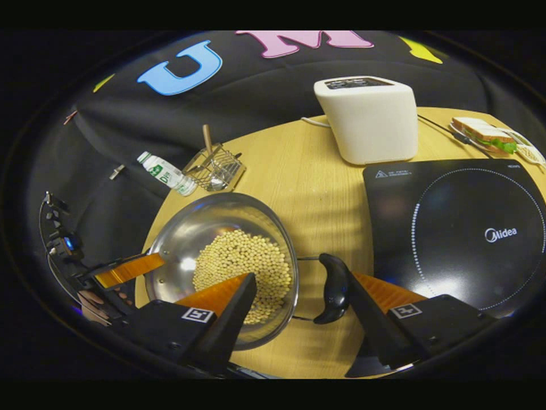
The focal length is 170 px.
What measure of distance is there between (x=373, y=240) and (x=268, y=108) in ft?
2.13

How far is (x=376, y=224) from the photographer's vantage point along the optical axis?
0.461 ft

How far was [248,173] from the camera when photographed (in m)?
0.37

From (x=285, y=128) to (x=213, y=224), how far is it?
1.148 ft

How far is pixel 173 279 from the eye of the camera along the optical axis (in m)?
0.23

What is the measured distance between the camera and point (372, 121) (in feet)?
0.51

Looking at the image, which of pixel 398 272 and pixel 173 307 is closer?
pixel 173 307

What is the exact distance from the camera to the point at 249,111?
59.9 centimetres

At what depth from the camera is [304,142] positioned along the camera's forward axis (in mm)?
351

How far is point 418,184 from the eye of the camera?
134mm

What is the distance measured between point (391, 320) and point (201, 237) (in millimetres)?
280

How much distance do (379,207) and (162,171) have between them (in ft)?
1.34

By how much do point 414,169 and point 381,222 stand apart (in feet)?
0.31

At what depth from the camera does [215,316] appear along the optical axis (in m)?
0.07

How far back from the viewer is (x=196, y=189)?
42.4 centimetres

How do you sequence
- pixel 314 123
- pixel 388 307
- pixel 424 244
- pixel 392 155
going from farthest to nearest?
pixel 314 123 → pixel 392 155 → pixel 424 244 → pixel 388 307

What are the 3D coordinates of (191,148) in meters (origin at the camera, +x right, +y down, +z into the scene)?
(-0.393, -0.307, 0.693)

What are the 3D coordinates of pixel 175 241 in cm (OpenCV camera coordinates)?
(-17.4, 6.7, 25.6)

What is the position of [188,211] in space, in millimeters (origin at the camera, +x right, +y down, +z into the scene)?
(-141, 9, 258)

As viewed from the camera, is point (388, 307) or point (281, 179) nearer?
point (388, 307)

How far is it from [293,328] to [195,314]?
5.52 inches

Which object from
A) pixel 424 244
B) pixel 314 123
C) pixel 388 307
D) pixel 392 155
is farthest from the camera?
pixel 314 123

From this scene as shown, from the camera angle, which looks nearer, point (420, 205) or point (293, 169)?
point (420, 205)
